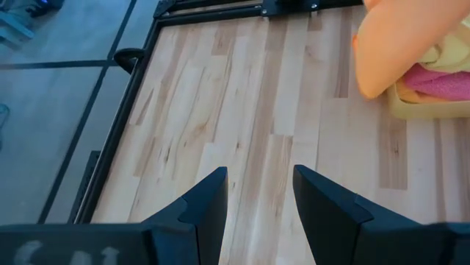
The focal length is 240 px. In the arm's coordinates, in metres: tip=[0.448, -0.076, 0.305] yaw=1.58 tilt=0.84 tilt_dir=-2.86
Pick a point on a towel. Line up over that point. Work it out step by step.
Towel: pixel (446, 85)
Going straight down, the gripper lands at: (300, 227)
Gap right in the image ≈ 0.229 m
Gap up in the image ≈ 0.179 m
Image right, in the arm's axes = (cos(yaw), sin(yaw)) = (cos(1.58), sin(1.58)) = (-0.009, 1.000)
Image up, in the arm's axes = (-sin(yaw), cos(yaw)) = (-1.000, -0.009)
Move = gap right × image right + gap up × image up = 0.229 × (-0.009, 1.000) + 0.179 × (-1.000, -0.009) = (-0.181, 0.227) m
New position = tip + move = (0.448, -0.076) + (-0.181, 0.227) = (0.267, 0.151) m
Length of the move = √((-0.181)² + 0.227²) = 0.290 m
Lined up before moving (within 0.02 m)? 0.290 ≥ 0.02, so no
